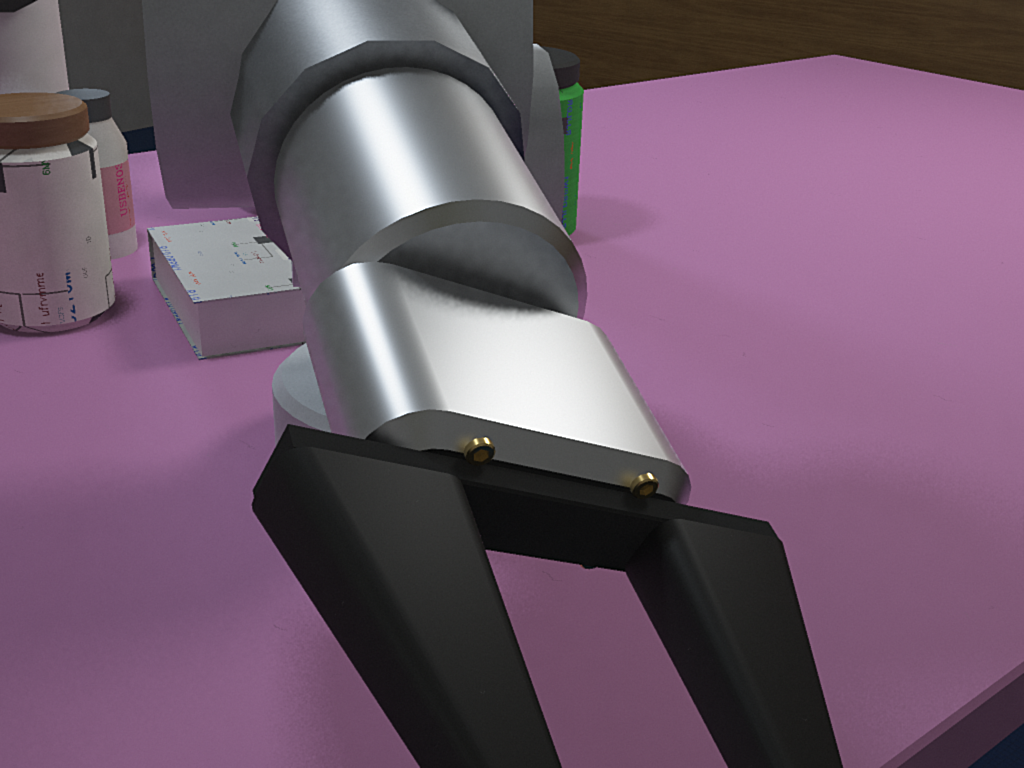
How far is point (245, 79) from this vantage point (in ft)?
0.93

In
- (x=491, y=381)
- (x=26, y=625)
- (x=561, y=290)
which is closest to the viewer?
(x=491, y=381)

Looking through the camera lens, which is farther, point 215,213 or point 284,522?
point 215,213

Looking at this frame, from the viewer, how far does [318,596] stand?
0.16 m

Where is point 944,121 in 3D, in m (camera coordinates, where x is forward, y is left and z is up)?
(1.099, -0.400, 0.243)

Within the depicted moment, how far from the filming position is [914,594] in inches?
16.17

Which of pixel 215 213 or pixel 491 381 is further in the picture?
pixel 215 213

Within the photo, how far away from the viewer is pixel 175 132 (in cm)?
29.5

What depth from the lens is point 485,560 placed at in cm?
17.2

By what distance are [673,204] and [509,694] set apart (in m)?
0.70

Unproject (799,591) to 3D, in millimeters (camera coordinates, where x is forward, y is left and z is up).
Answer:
(410, -99, -72)

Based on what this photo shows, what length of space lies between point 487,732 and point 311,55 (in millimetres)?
169

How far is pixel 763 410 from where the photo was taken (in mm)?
538

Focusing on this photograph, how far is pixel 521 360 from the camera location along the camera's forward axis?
214 millimetres

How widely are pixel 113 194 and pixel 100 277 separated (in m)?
0.10

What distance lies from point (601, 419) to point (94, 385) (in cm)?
38.7

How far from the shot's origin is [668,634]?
0.646 ft

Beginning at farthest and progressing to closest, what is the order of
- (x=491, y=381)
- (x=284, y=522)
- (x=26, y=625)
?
1. (x=26, y=625)
2. (x=491, y=381)
3. (x=284, y=522)

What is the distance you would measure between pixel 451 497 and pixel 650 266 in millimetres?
547

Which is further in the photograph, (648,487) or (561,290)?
(561,290)

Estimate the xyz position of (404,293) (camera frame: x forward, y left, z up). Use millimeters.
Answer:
(211, 19, 16)

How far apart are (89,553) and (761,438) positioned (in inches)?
10.85

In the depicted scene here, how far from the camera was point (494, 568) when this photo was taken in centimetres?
41.7
